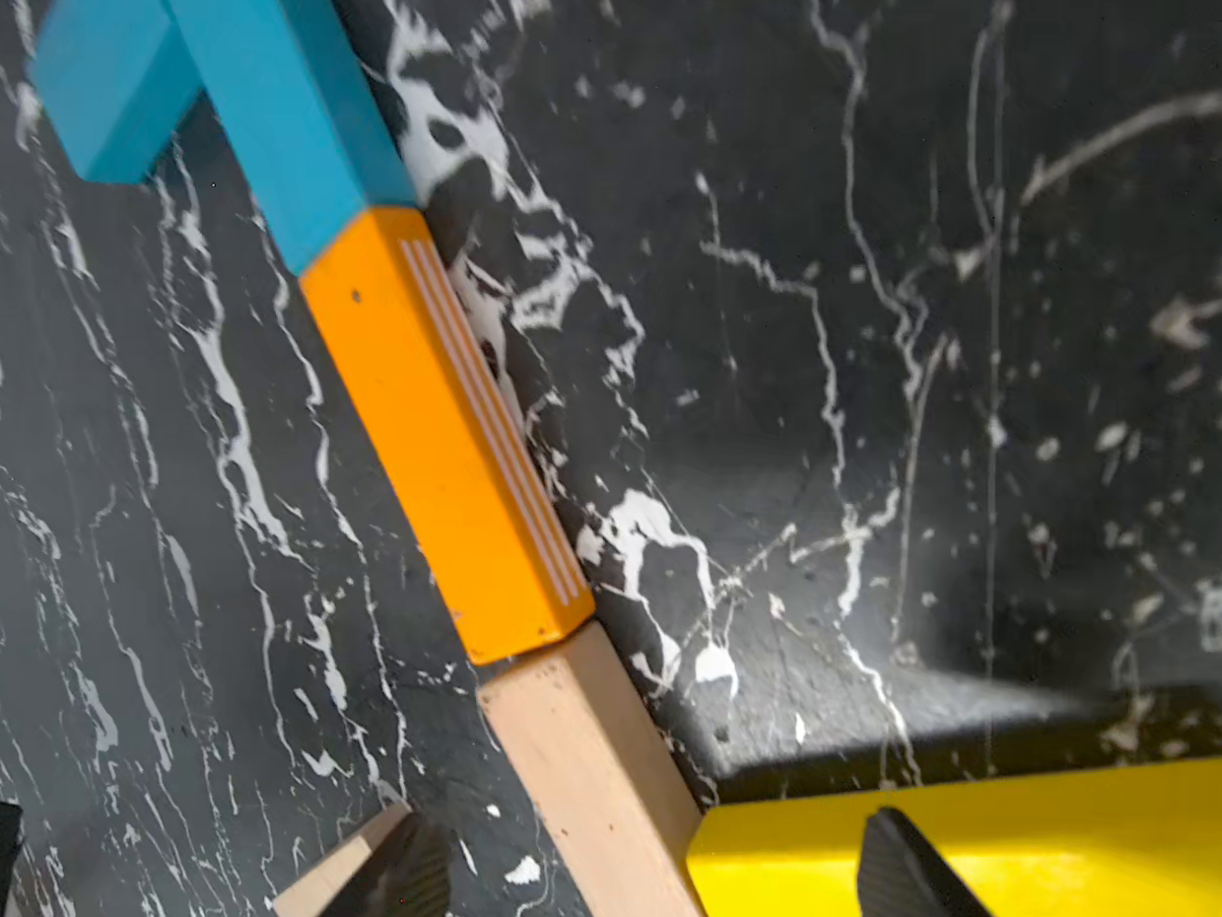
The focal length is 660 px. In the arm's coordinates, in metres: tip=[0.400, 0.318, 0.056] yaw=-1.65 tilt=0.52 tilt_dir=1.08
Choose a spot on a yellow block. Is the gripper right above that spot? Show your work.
Yellow block: at (390, 318)
Spot straight below the gripper: (754, 694)
Offset right in the image ~ -0.069 m
Offset up in the image ~ 0.065 m
Image right, in the arm's axes = (cos(yaw), sin(yaw)) = (cos(-1.65), sin(-1.65)) = (-0.079, -0.997)
Image up, in the arm's axes = (-sin(yaw), cos(yaw)) = (0.997, -0.079)
Move = offset right * image right + offset up * image up = -0.069 * (-0.079, -0.997) + 0.065 * (0.997, -0.079) = (0.070, 0.064) m
Goal = tip + move = (0.400, 0.318) + (0.070, 0.064) = (0.470, 0.382) m
Distance to move = sqrt(0.070**2 + 0.064**2) = 0.095 m
Lined up (within 0.02 m)? 0.095 >= 0.02, so no
